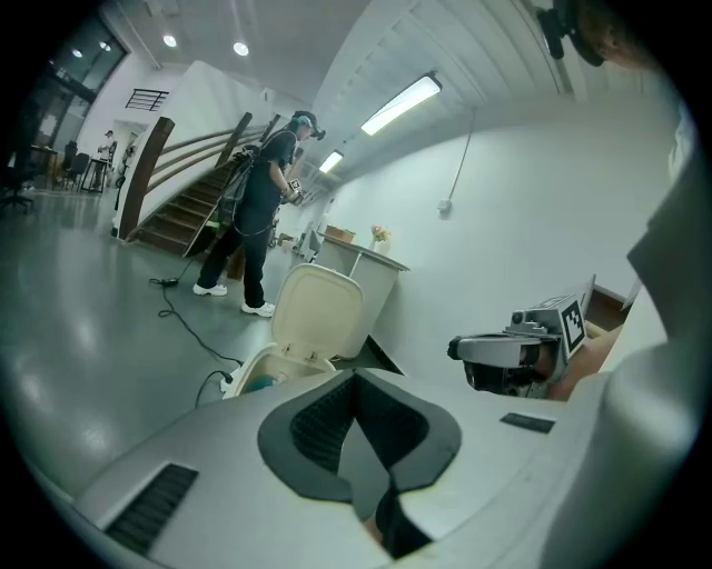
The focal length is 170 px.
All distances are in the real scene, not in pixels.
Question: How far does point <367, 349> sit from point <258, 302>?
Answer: 0.99 metres.

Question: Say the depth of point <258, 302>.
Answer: 1.21 metres.

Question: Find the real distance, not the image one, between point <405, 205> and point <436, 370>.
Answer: 1.55 metres.

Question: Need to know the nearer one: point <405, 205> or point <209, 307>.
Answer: Point <209, 307>.

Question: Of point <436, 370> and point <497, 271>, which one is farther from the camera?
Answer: Point <436, 370>.

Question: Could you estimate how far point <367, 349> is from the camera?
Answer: 1.42 metres.

